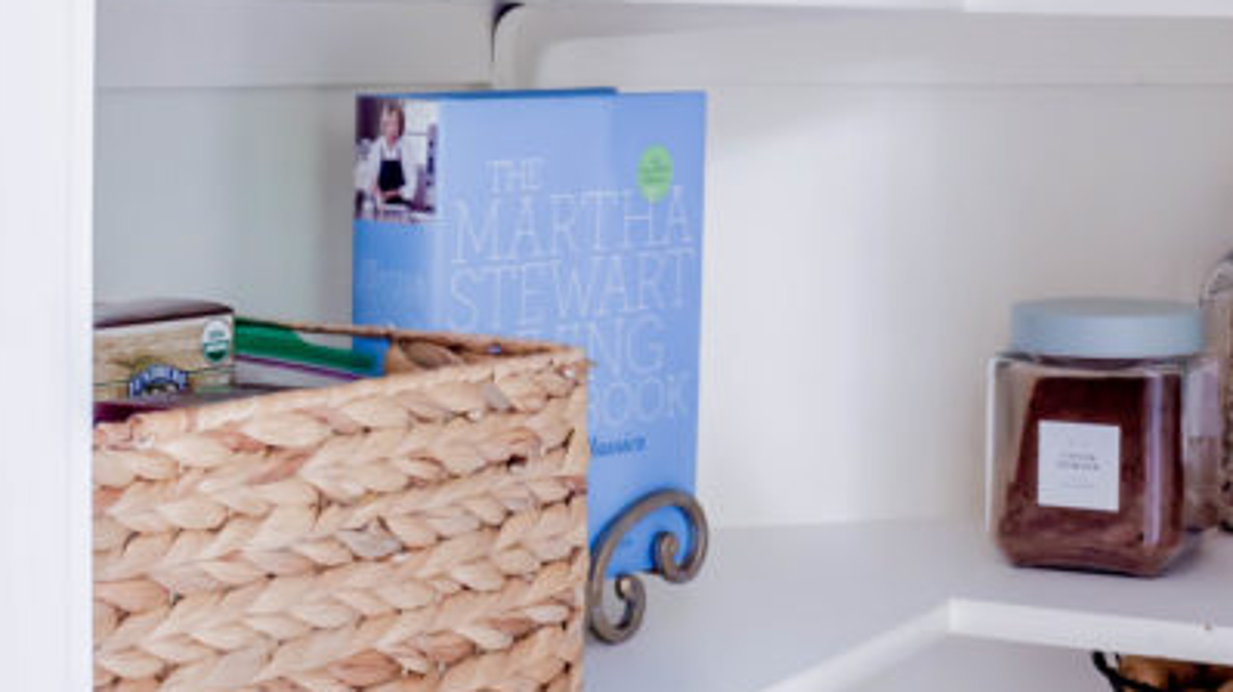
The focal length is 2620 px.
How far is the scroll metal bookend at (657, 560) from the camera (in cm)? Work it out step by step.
Edges: (586, 625), (705, 512)
Real size ~ 8.9 cm
Apparent size = sqrt((705 - 586)**2 + (625 - 512)**2) = 164 px
Distance from the camera = focal length * real size / apparent size = 2620 * 8.9 / 164 = 142.2 cm
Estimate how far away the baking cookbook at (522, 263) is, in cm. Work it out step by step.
Edges: (593, 92), (593, 549)
Real size ~ 24.0 cm
Apparent size = 549 - 92 = 457 px
Distance from the camera = focal length * real size / apparent size = 2620 * 24.0 / 457 = 137.6 cm
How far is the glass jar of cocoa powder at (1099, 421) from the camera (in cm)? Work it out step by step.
Edges: (1104, 299), (1104, 577)
Real size ~ 17.1 cm
Apparent size = 577 - 299 = 278 px
Distance from the camera = focal length * real size / apparent size = 2620 * 17.1 / 278 = 161.2 cm
